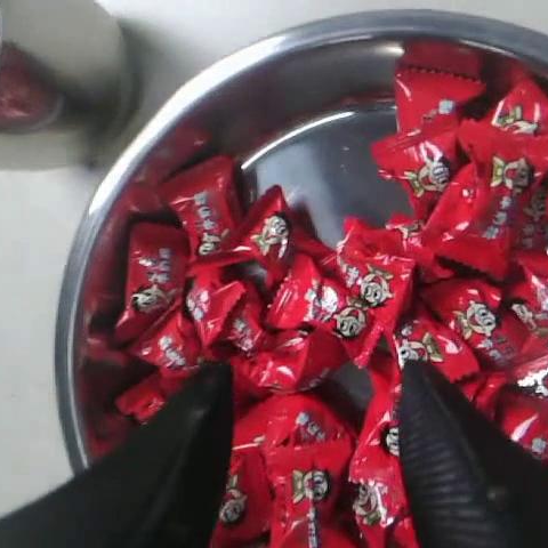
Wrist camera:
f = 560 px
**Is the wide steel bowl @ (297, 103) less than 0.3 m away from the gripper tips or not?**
yep

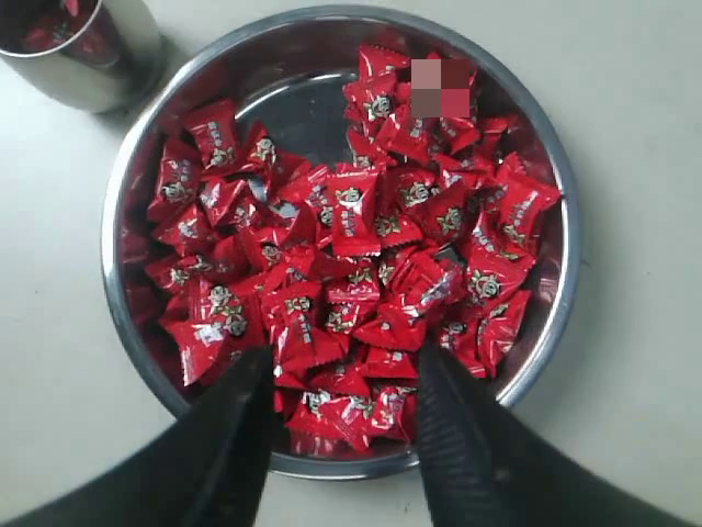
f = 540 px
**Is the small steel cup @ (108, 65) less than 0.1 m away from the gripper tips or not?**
nope

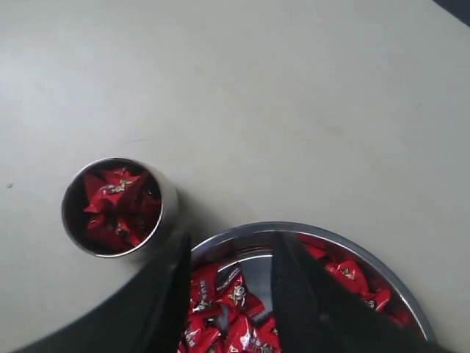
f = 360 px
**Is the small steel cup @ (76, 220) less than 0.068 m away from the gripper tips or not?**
nope

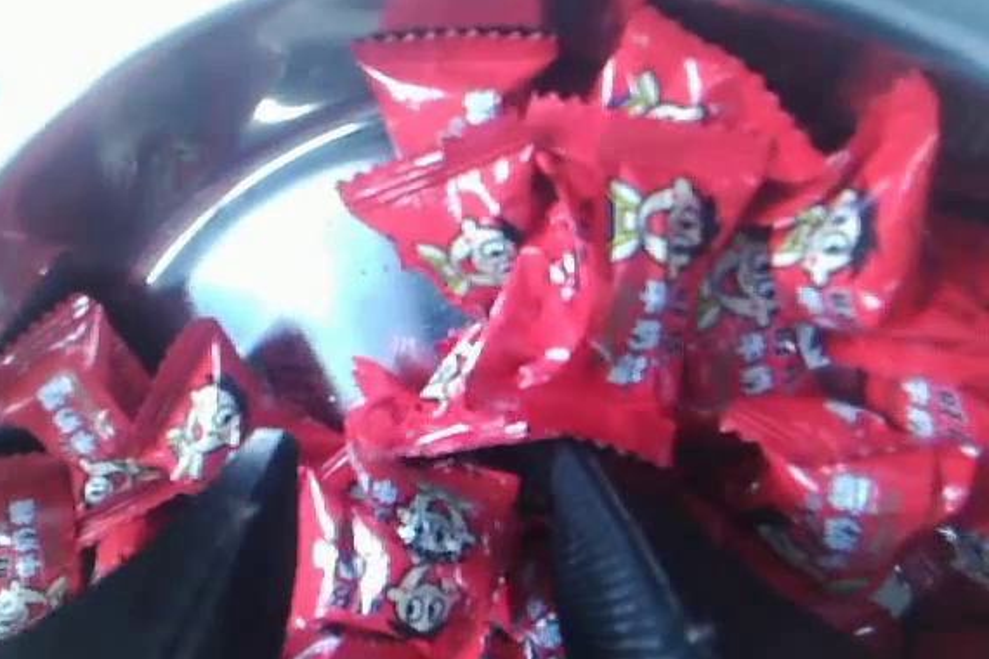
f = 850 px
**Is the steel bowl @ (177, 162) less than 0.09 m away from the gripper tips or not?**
yep

